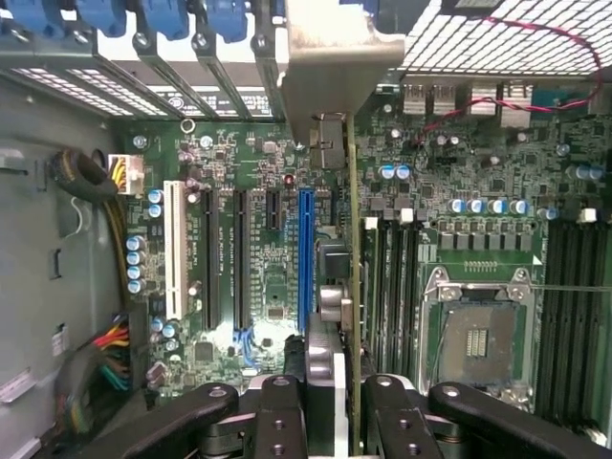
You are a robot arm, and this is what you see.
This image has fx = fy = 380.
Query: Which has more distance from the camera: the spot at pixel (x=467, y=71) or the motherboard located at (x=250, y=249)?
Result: The motherboard located at (x=250, y=249).
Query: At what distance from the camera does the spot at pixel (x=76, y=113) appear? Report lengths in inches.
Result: 7.8 in.
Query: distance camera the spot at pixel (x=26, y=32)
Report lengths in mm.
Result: 124 mm.
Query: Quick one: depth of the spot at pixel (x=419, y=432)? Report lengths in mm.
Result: 79 mm.
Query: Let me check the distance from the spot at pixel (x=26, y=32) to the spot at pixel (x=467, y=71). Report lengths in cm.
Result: 19.4 cm.
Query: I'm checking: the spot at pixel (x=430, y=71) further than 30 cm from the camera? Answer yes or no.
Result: No.
